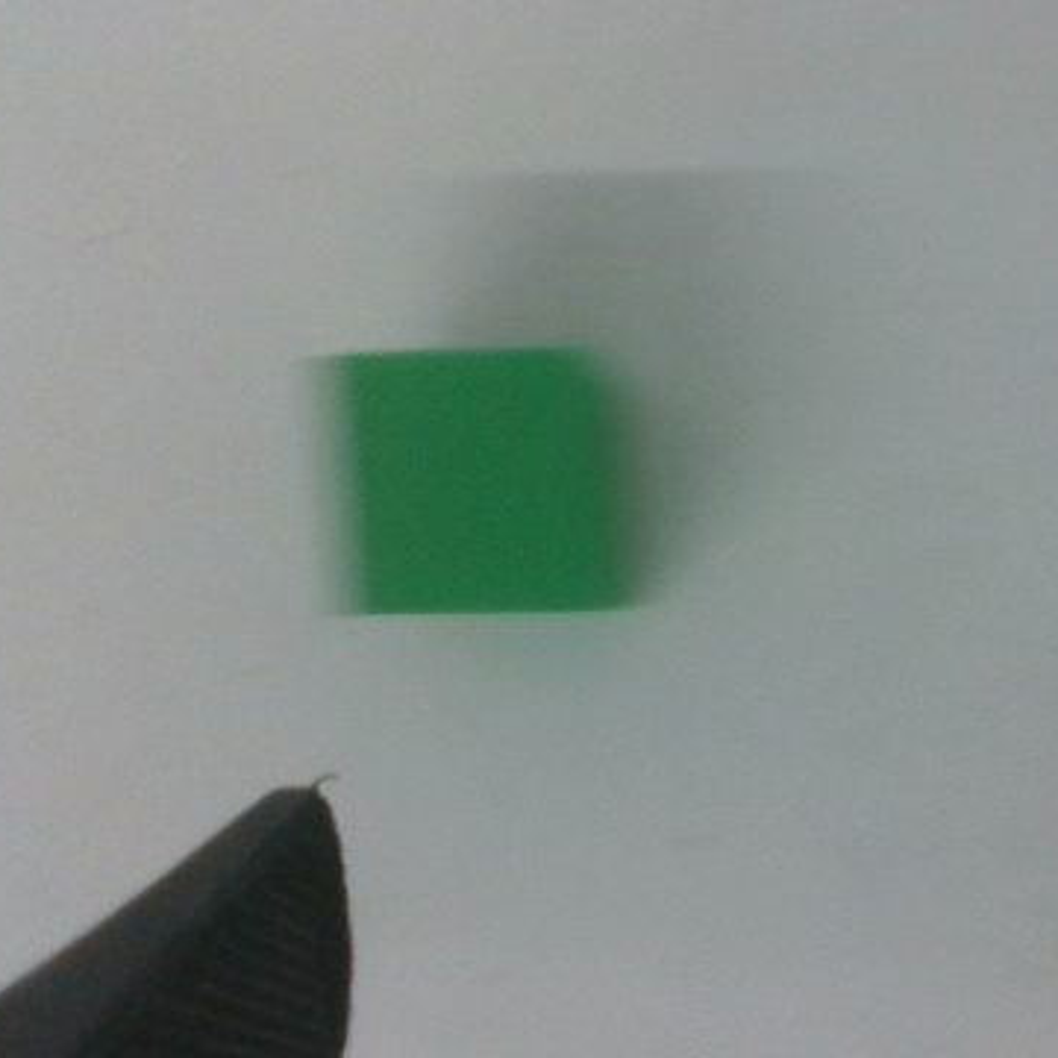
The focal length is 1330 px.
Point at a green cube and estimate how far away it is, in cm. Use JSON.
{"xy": [483, 480], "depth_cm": 24.0}
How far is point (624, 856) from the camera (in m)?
0.29
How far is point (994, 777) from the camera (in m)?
0.28
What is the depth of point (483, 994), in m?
0.29
